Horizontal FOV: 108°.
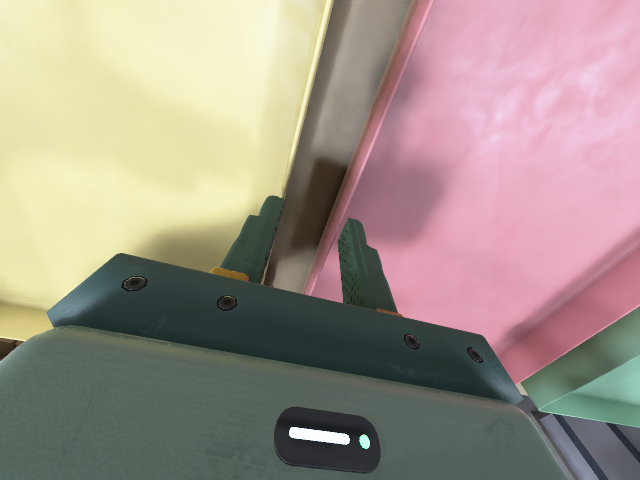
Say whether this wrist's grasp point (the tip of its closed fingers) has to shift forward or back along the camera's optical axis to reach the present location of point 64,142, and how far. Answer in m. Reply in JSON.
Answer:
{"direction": "forward", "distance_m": 0.051}

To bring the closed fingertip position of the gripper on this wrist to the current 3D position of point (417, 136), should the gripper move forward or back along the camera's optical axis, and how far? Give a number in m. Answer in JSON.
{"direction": "forward", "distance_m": 0.049}

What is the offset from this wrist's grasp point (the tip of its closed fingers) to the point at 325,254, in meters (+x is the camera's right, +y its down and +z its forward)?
(0.010, 0.025, 0.060)

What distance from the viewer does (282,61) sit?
6.81 inches

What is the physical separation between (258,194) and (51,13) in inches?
6.98

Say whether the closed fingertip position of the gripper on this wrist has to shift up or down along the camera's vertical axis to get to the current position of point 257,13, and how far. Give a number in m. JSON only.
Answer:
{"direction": "up", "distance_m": 0.141}

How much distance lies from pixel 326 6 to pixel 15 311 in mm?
485

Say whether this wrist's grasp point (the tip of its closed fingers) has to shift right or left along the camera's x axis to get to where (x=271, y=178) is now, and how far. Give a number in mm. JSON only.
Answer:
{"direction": "left", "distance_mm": 41}

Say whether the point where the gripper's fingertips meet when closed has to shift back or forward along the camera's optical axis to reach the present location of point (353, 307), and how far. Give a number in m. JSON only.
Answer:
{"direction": "back", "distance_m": 0.083}

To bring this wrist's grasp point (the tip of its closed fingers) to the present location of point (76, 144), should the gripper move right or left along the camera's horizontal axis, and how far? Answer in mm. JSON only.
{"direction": "left", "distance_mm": 207}

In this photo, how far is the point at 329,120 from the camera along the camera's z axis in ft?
0.646

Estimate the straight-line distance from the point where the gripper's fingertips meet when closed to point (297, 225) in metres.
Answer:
0.102

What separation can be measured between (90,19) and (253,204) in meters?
0.164

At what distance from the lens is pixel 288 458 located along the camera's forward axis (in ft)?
0.120

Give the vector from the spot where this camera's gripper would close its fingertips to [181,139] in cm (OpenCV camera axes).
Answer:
(-11.4, -7.4, 5.0)

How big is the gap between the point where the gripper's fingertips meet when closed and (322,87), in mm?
112

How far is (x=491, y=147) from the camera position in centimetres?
20.6

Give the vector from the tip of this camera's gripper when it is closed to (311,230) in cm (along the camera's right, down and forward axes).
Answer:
(-0.4, 0.2, 10.4)

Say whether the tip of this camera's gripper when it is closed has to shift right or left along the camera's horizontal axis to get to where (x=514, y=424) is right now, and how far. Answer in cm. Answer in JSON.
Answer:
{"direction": "right", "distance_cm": 4.9}

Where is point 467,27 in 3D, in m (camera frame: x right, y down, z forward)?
(0.102, -0.147, 0.163)
